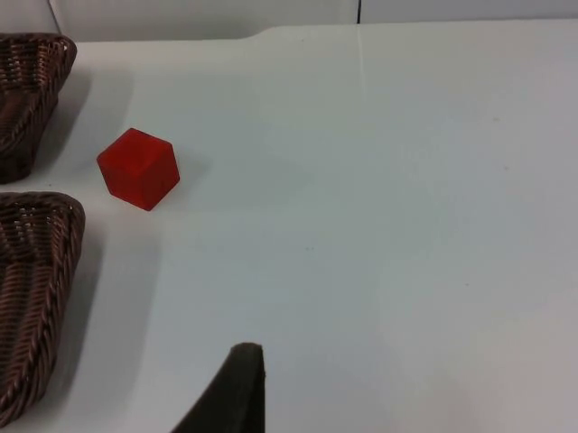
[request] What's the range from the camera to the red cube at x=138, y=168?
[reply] Approximately 49.6 centimetres
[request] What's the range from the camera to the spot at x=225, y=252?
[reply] Approximately 49.1 centimetres
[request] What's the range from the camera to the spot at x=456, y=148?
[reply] Approximately 56.8 centimetres
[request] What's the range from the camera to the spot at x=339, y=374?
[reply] Approximately 41.2 centimetres
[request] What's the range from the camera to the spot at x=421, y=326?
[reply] Approximately 43.6 centimetres
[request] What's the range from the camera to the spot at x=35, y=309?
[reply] Approximately 44.5 centimetres
